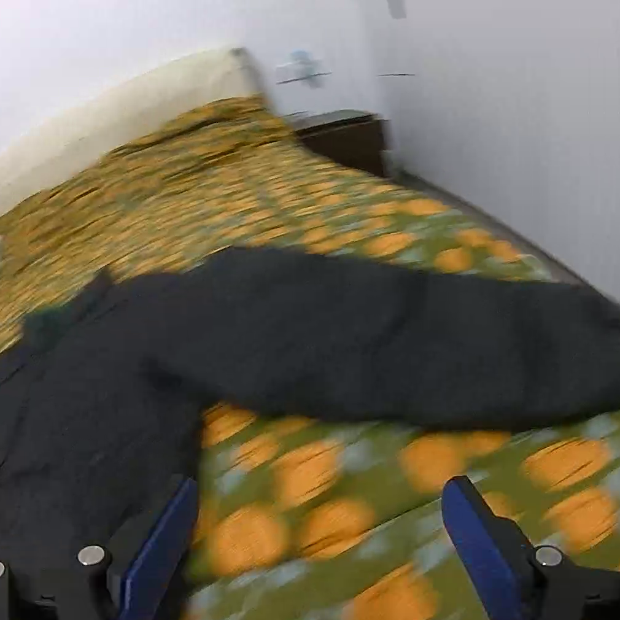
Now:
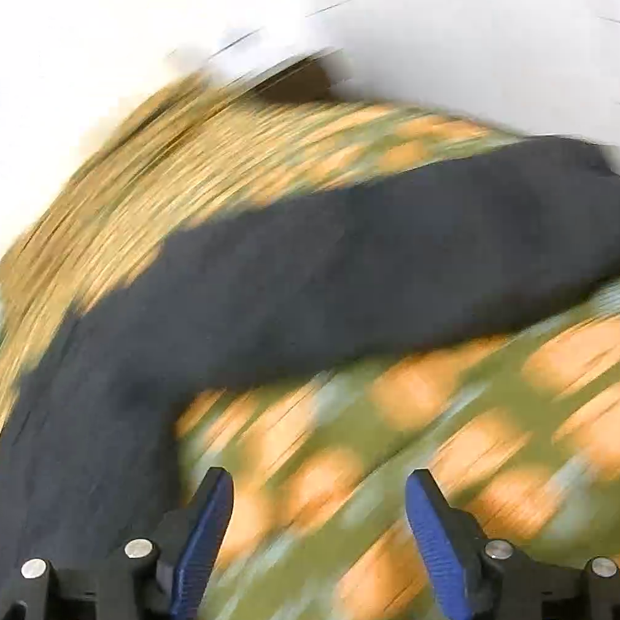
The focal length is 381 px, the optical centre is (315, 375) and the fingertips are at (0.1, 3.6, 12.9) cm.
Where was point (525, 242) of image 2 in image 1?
[538, 366]
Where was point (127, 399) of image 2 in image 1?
[147, 385]
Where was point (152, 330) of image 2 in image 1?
[184, 330]
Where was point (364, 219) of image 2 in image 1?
[415, 302]
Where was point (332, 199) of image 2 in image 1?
[391, 275]
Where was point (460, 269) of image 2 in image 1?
[483, 376]
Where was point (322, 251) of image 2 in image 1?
[373, 318]
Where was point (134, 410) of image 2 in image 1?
[154, 397]
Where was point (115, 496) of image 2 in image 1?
[121, 474]
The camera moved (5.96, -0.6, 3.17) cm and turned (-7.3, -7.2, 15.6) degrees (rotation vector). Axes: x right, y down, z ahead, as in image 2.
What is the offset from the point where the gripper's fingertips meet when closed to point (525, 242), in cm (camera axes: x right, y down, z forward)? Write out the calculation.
In image 1: (538, 366)
Lens distortion: too large to triangulate
Depth by eye ≈ 17.0 cm
Right of the camera ≈ 11.1 cm
Down from the camera ≈ -7.0 cm
Offset = (right, down, depth) - fingertips = (11.1, -7.0, 17.0) - (0.1, 3.6, 12.9) = (11.0, -10.6, 4.1) cm
Between the fingers? no
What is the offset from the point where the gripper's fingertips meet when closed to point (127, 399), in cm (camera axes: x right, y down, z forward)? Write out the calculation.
In image 1: (147, 385)
Lens distortion: too large to triangulate
Depth by eye ≈ 30.5 cm
Right of the camera ≈ -16.5 cm
Down from the camera ≈ 2.1 cm
Offset = (right, down, depth) - fingertips = (-16.5, 2.1, 30.5) - (0.1, 3.6, 12.9) = (-16.6, -1.5, 17.6) cm
Between the fingers? no
